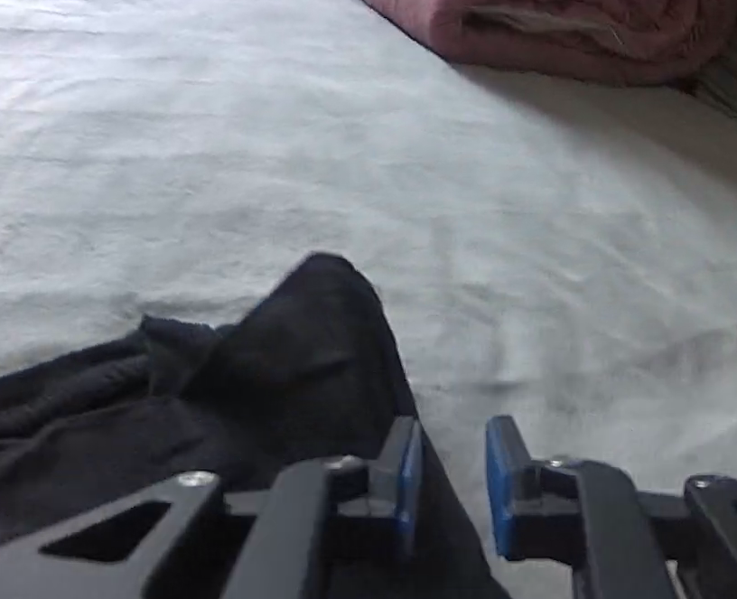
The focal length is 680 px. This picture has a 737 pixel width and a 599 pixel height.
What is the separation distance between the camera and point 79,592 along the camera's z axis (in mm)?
66

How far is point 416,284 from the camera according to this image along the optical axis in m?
0.299

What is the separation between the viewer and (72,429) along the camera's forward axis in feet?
0.602

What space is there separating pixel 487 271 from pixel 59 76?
302mm

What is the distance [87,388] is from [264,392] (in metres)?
0.057

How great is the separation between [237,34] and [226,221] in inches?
12.71

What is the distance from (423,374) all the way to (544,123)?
1.201 feet

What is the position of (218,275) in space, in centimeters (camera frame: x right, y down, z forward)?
(-6.1, -0.9, 26.9)

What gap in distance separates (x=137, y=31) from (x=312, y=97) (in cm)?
17.7

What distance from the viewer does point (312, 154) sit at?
38.4 cm

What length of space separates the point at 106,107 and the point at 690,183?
45.6 centimetres

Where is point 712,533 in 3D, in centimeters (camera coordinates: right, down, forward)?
(4.6, 3.3, 8.0)

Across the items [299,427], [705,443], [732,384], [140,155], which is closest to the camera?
[299,427]

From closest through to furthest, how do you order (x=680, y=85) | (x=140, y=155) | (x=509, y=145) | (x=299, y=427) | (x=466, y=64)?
(x=299, y=427)
(x=140, y=155)
(x=509, y=145)
(x=466, y=64)
(x=680, y=85)

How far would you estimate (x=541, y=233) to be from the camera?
372 mm

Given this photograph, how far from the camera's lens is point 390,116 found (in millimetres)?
467

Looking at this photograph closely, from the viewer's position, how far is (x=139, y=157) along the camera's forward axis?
33.1cm

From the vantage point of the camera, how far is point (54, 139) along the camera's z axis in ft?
1.066

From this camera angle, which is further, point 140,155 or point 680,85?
point 680,85

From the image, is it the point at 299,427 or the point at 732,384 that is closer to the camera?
the point at 299,427

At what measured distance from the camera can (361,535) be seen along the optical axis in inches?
3.86

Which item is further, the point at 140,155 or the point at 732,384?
the point at 140,155

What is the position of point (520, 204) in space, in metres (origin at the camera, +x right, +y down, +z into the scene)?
(0.090, -0.056, 0.393)
